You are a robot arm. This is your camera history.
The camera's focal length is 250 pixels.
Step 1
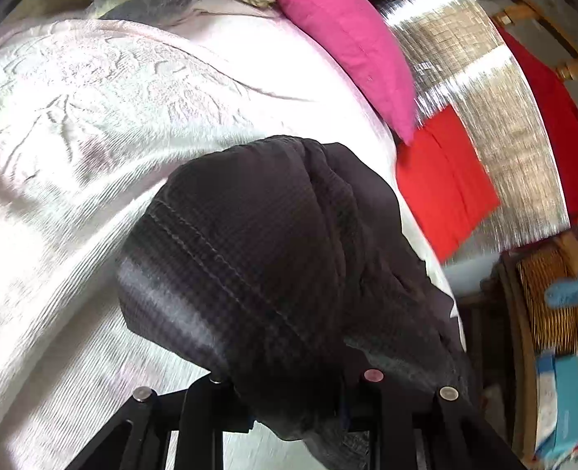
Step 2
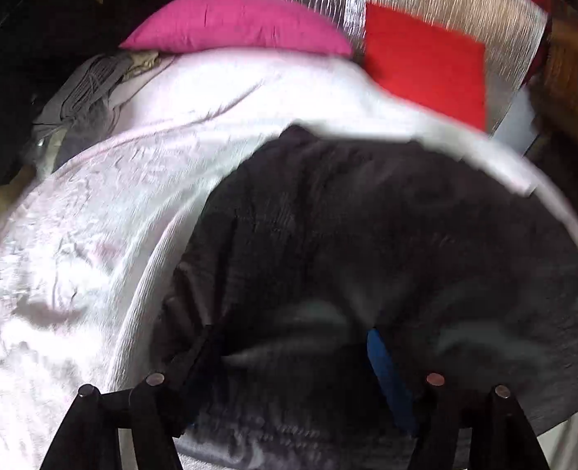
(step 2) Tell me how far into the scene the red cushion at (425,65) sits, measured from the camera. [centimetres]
49.5 cm
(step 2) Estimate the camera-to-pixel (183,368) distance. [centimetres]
7.1 cm
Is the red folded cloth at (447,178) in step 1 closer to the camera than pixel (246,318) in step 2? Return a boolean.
False
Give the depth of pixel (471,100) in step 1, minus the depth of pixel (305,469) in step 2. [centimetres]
50.0 cm
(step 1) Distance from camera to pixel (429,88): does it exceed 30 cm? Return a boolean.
True
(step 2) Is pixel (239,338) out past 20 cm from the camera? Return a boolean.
False
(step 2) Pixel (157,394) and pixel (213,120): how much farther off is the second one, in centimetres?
27.7 cm
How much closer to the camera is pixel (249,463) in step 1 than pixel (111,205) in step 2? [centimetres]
10.3 cm
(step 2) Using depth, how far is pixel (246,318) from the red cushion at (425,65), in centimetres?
73.8 cm
